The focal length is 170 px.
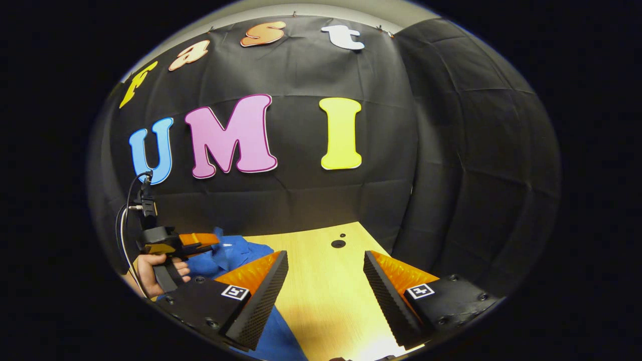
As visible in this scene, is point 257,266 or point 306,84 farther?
point 306,84

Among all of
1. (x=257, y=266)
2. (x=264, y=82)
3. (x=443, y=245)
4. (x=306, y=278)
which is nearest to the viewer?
(x=257, y=266)

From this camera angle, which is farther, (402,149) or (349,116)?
(402,149)

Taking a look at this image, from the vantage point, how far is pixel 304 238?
62.0 centimetres

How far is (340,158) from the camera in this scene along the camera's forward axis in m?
0.613

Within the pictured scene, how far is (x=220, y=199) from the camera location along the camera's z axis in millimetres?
550

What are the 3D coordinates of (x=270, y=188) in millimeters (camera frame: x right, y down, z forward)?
(-196, 18, 587)

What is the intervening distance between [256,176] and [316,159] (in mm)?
237

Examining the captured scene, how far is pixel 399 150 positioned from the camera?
0.673m

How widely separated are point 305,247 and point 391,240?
0.573 metres

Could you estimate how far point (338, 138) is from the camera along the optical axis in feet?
1.925

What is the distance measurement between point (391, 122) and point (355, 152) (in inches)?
9.79

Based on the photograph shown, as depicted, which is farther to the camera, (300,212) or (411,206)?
(411,206)

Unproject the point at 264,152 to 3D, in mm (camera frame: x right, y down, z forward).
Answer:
(-207, -129, 534)

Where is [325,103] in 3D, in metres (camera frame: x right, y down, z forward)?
(0.012, -0.348, 0.536)

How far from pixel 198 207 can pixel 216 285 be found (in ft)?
2.181

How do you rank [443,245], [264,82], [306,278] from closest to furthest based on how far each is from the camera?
[306,278] → [264,82] → [443,245]

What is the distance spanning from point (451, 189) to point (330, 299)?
69.7cm

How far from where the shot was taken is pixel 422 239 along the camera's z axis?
2.240 feet

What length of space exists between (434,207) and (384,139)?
444 millimetres

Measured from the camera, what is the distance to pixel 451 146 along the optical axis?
0.535 meters

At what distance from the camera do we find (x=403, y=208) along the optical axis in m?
0.786

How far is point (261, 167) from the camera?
54.8 centimetres
